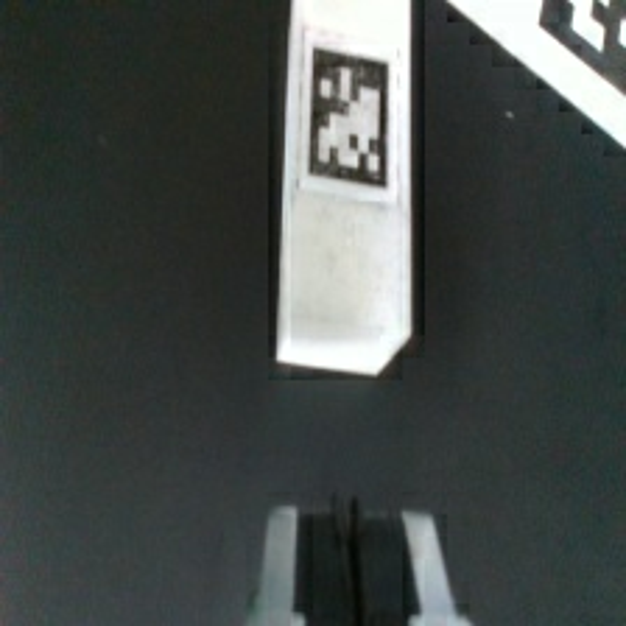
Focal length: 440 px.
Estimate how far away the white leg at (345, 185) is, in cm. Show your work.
Actual size ≈ 3.1 cm
Edge pixels: (284, 184), (410, 188)
Size in the image = √((410 - 284)² + (188 - 184)²) = 126 px
Distance from the camera = focal length · actual size / size in the image = 440 · 3.1 / 126 = 10.8 cm
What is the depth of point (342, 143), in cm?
11.0
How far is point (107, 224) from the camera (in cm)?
12.8
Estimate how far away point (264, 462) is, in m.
0.124
